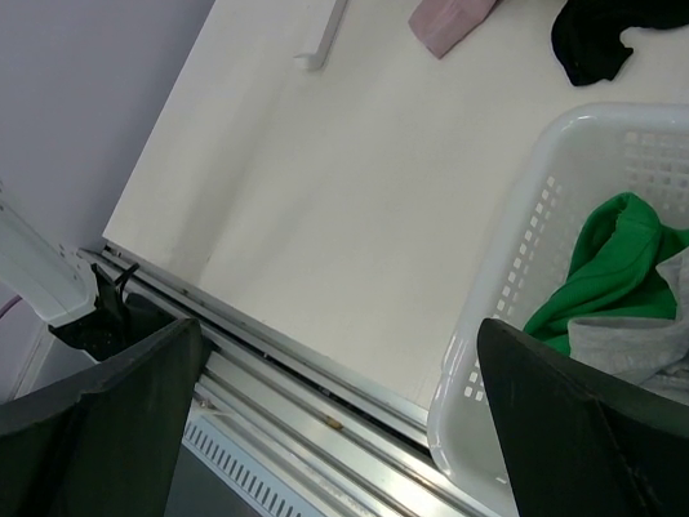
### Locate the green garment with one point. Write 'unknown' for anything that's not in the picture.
column 610, row 266

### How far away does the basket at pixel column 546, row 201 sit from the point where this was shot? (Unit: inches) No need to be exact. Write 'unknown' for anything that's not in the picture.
about 14 in

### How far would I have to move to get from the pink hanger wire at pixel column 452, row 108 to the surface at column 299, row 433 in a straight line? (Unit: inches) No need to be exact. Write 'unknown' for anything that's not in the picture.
unknown

